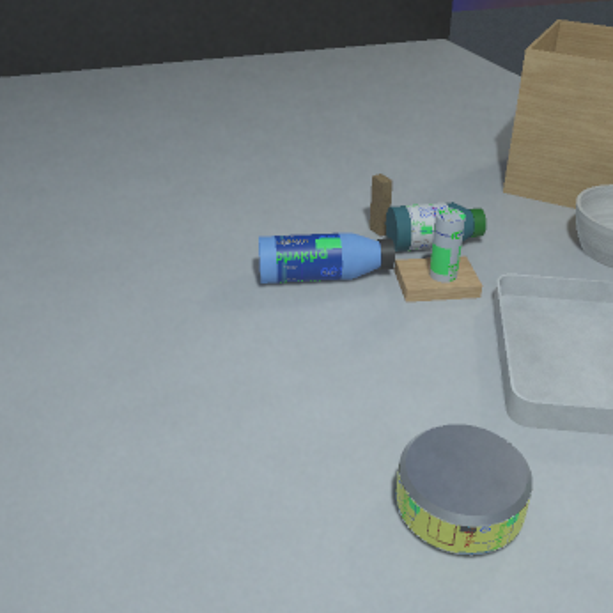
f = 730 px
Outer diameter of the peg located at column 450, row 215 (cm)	2.7
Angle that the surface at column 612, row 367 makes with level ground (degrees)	0
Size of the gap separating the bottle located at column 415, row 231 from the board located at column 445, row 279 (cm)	2.3
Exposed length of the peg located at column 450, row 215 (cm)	6.4
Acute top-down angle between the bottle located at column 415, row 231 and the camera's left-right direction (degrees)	9
